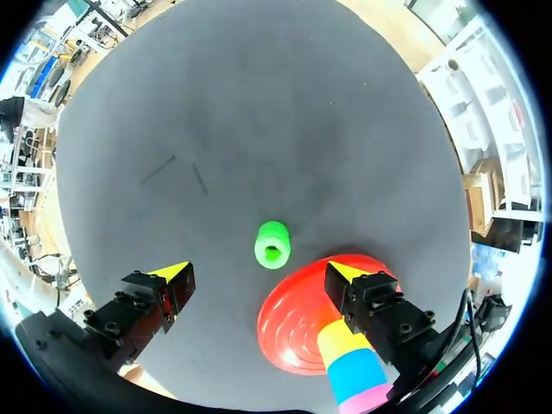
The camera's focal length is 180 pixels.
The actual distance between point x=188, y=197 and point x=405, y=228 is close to 24 cm.
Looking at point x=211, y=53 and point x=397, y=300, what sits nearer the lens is point x=397, y=300.
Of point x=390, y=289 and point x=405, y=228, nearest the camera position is point x=390, y=289.
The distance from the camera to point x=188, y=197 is 17 cm.
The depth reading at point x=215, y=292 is 17 cm.
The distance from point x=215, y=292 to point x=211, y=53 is 28 cm.
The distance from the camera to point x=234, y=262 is 17 cm.
